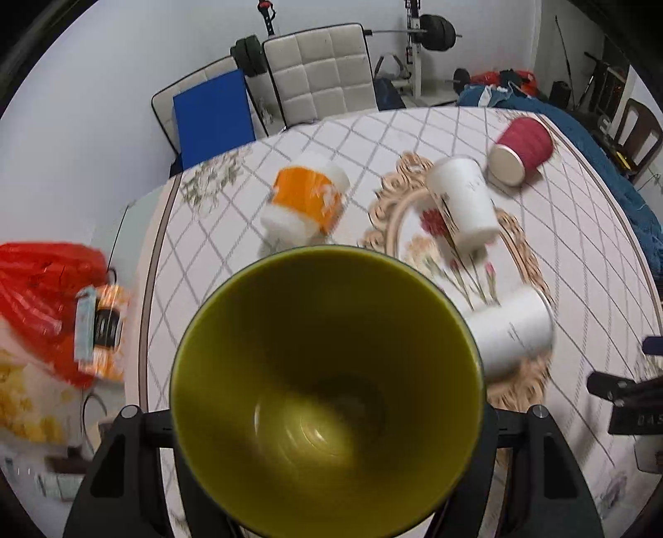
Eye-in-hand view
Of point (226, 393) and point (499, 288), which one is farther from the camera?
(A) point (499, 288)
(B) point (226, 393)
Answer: (A)
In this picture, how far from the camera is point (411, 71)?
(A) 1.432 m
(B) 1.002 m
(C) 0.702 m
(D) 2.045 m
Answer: (A)
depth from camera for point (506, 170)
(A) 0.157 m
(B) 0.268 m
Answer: (B)
